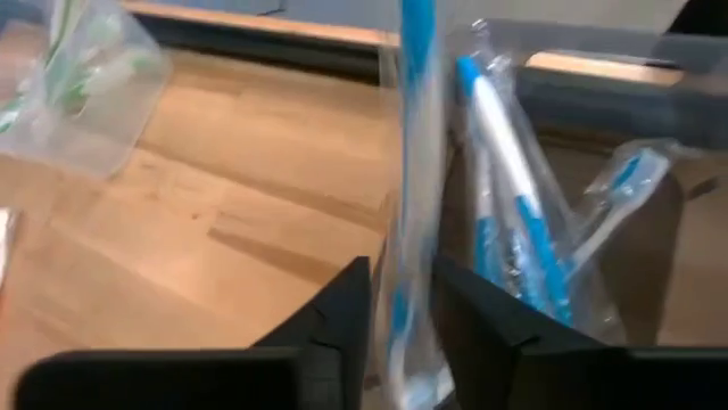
For a straight-on approach to the toothbrush near (491,114), shift the end effector 4 cm right and 4 cm up.
The fingertips would draw level with the toothbrush near (491,114) after a forward move of 6 cm.
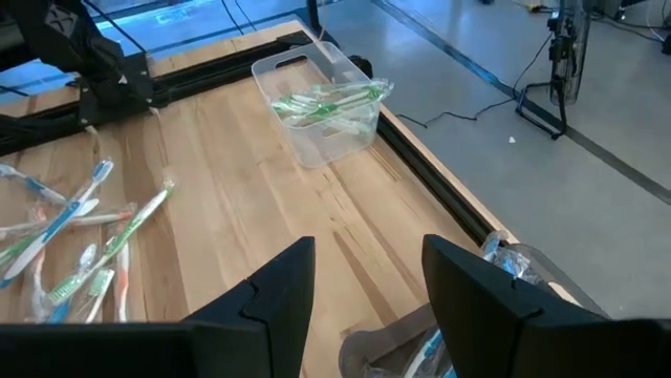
For a straight-on approach to the toothbrush near (70,284), shift the end effector 32 cm left and 17 cm down.
The fingertips would draw level with the toothbrush near (70,284) after a forward move of 22 cm.
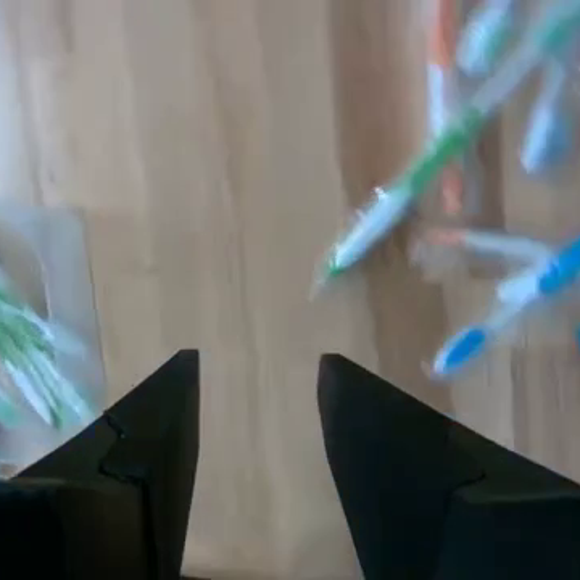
For a straight-on approach to the toothbrush near (556,33), shift the end effector 16 cm right and 9 cm up.
The fingertips would draw level with the toothbrush near (556,33) after a forward move of 19 cm.
